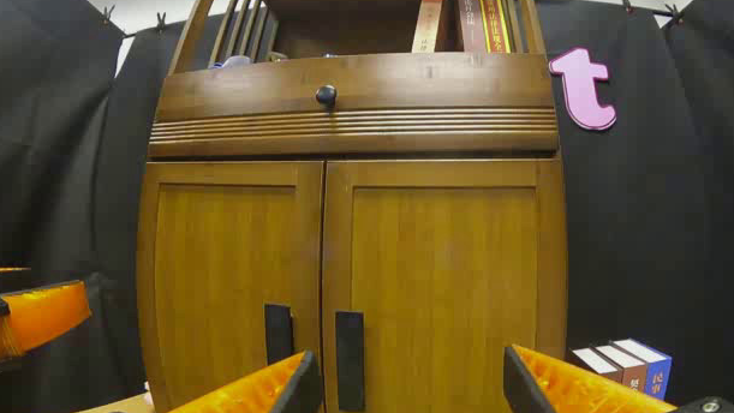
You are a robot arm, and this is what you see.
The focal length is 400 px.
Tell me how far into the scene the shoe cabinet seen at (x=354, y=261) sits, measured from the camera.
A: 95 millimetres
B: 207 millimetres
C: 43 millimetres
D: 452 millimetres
D
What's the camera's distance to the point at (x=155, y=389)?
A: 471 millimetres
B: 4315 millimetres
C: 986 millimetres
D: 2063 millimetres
A
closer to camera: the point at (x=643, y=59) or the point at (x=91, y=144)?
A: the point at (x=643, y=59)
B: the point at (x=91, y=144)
A
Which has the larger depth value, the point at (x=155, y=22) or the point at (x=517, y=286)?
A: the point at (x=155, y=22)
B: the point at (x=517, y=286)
A
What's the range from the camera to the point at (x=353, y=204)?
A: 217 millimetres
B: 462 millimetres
B
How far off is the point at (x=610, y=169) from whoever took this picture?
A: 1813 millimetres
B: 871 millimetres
B
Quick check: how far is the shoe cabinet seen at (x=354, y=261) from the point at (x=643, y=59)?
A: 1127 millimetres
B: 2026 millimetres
A
